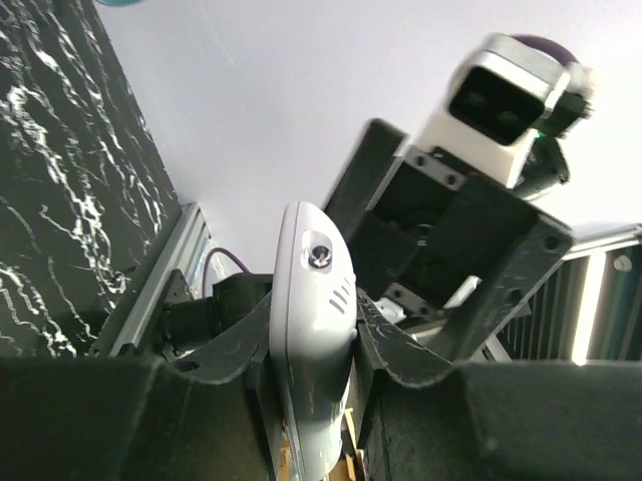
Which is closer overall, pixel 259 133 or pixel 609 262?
pixel 259 133

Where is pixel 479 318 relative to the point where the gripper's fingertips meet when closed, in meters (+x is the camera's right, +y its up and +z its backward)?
(0.080, -0.017, -0.044)

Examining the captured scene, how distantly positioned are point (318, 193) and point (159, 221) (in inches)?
11.91

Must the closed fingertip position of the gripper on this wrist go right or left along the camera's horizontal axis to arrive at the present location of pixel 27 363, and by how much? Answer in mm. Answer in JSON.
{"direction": "left", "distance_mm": 24}

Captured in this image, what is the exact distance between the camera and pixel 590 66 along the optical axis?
67.0 centimetres

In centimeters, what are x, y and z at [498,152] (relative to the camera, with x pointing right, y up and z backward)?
(9.6, 5.0, -21.2)

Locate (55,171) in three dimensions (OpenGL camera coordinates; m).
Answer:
(-0.250, 0.068, -0.362)

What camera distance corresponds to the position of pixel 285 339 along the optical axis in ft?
0.270

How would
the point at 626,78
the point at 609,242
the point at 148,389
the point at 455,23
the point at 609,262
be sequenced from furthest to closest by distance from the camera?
1. the point at 609,262
2. the point at 609,242
3. the point at 626,78
4. the point at 455,23
5. the point at 148,389

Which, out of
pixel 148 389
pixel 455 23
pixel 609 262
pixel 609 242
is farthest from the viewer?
pixel 609 262

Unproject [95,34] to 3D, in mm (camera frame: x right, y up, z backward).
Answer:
(-292, 270, -498)

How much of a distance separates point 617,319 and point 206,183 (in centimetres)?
258.4

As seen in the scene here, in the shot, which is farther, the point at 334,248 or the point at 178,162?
the point at 178,162

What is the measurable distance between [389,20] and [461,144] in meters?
0.497

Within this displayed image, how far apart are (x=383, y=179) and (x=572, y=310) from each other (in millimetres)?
2912

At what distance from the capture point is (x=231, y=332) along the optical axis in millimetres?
96

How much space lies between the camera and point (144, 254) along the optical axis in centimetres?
49.9

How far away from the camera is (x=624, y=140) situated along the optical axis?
0.746m

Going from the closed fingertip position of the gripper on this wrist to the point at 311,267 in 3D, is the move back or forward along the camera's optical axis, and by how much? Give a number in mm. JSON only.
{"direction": "back", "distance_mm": 60}

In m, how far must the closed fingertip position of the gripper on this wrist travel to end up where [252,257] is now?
0.683

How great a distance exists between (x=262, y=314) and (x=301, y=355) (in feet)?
0.095

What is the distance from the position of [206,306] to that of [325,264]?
1.391ft

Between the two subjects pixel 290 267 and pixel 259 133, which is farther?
pixel 259 133

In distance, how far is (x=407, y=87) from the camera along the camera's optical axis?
0.666m

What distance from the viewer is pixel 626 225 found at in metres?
0.852

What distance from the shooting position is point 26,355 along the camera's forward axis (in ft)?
0.929

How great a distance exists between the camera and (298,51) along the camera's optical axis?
0.625 m
